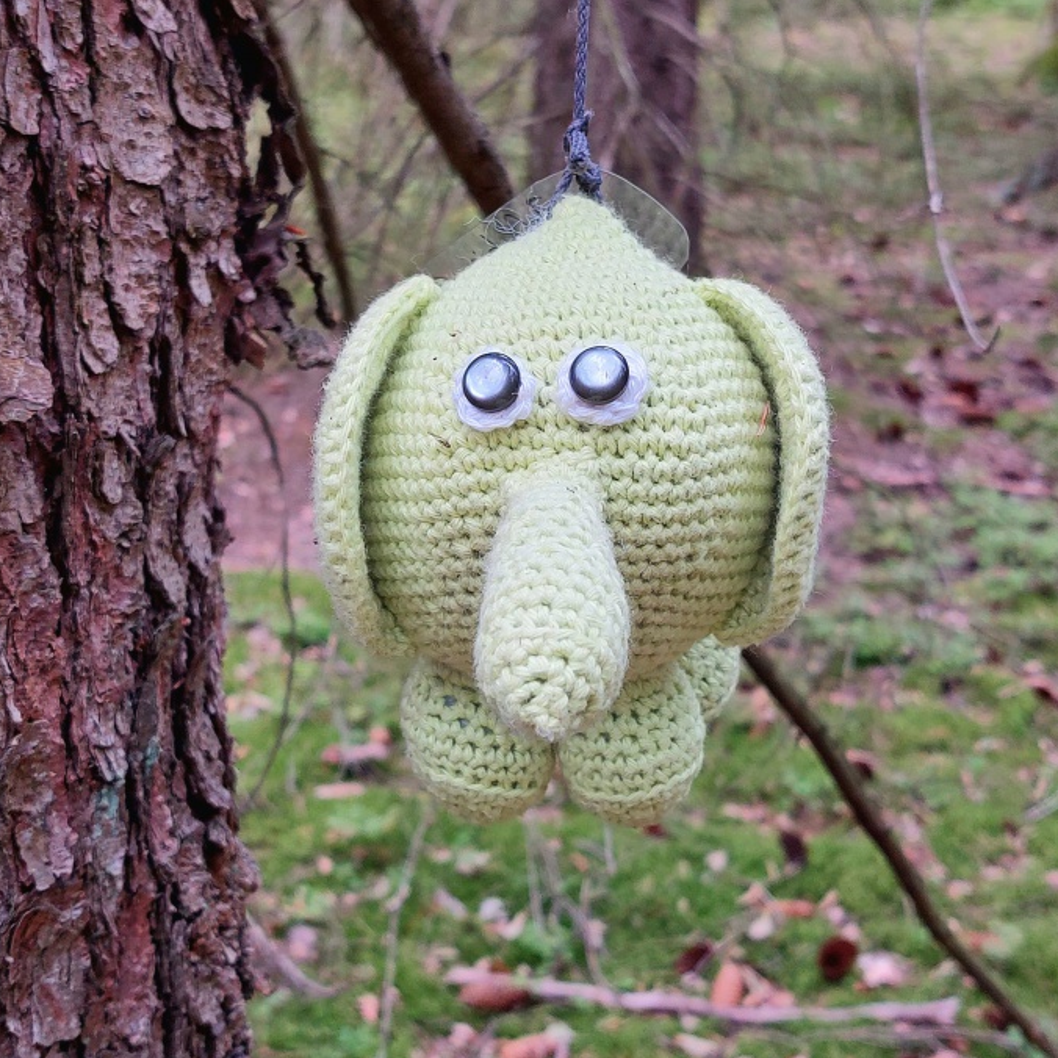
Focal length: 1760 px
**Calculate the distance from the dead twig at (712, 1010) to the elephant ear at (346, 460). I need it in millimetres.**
approximately 771 mm

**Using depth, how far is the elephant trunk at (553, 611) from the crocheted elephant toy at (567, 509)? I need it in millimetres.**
approximately 31 mm

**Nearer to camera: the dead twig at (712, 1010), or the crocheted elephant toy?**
the crocheted elephant toy

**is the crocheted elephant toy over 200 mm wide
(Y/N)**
N

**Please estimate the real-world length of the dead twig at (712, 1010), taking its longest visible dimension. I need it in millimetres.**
approximately 333 mm

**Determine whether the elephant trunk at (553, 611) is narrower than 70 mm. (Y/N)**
Y

